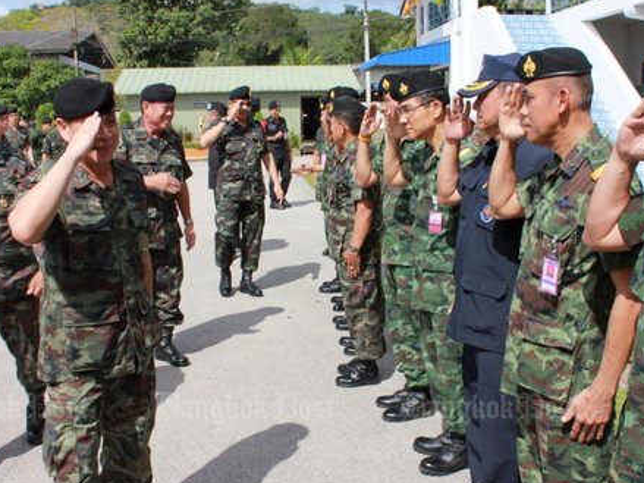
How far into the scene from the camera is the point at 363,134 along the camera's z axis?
418 cm

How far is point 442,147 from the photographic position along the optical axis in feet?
11.7

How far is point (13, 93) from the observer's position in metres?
29.0

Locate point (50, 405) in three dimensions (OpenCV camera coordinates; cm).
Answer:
(-104, 63, 273)

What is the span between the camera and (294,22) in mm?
62845

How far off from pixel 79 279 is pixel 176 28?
41874 mm

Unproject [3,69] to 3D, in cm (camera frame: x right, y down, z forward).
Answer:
(-1331, -718, 2973)

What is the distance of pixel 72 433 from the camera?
2678 millimetres

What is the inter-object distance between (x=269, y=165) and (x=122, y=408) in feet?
17.4

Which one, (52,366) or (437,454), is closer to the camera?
(52,366)

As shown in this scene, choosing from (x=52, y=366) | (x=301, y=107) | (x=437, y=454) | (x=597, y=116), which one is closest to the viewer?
(x=52, y=366)

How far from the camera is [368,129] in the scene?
4.11 m

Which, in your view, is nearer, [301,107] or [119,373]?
[119,373]

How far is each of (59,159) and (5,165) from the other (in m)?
1.79

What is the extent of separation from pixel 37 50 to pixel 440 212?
5358 cm

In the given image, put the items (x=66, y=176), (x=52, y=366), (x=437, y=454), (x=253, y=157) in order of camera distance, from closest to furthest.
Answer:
(x=66, y=176), (x=52, y=366), (x=437, y=454), (x=253, y=157)

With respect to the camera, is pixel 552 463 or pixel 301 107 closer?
pixel 552 463

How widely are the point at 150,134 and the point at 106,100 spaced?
2940 mm

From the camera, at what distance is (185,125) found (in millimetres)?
35118

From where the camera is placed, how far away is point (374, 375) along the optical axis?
5008mm

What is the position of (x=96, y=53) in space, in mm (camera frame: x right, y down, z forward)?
(-17683, -14723, 55474)

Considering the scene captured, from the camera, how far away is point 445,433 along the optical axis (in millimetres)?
3794

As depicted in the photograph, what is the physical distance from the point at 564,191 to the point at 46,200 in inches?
67.5
